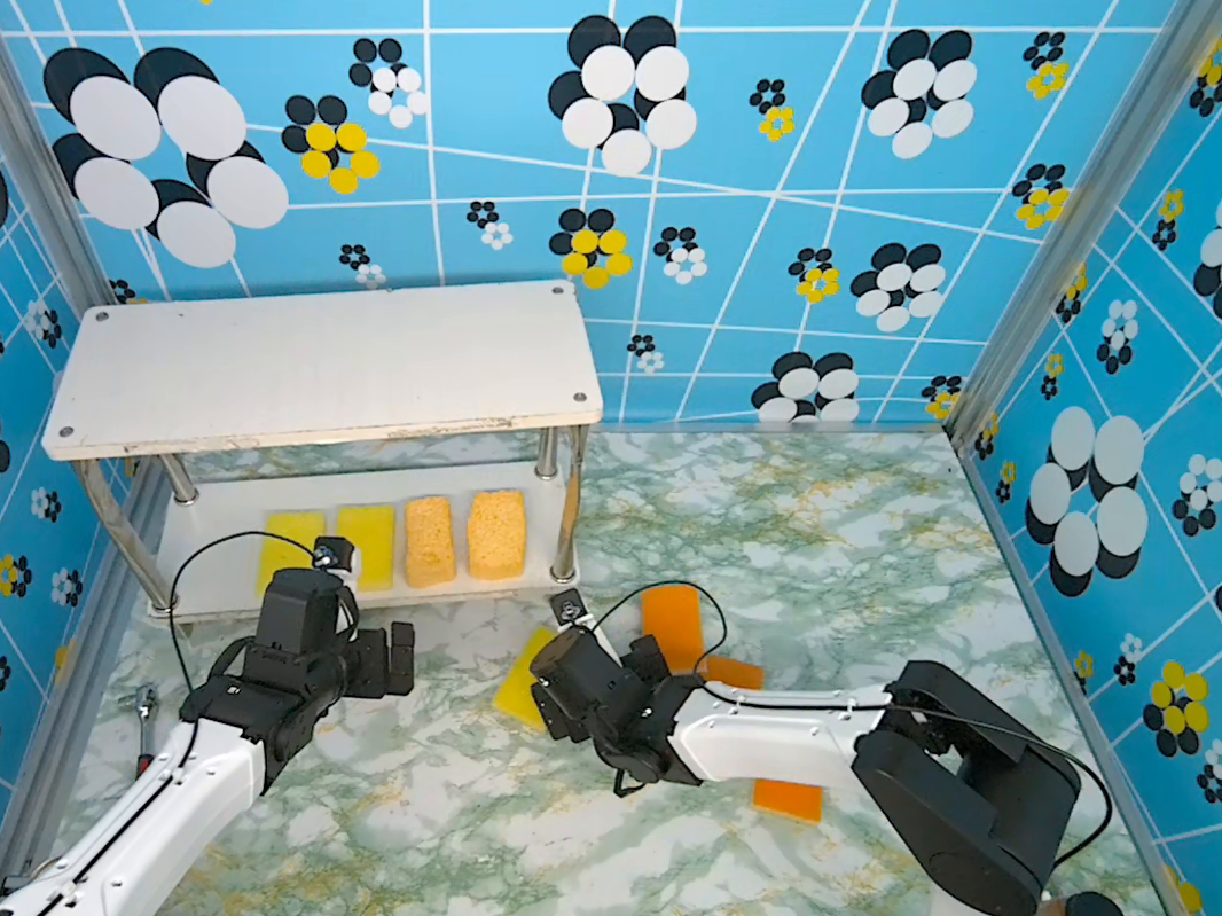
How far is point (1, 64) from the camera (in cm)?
85.7
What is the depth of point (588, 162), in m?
0.967
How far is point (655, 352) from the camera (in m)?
1.175
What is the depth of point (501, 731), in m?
0.940
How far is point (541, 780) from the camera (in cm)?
90.3
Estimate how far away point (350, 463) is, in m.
1.193
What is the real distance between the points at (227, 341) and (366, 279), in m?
0.303
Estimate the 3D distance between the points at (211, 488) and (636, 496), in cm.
55.7
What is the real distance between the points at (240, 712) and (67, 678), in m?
0.562
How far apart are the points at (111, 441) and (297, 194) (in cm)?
41.3
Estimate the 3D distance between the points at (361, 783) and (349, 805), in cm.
2.5
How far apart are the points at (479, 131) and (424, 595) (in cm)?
52.5
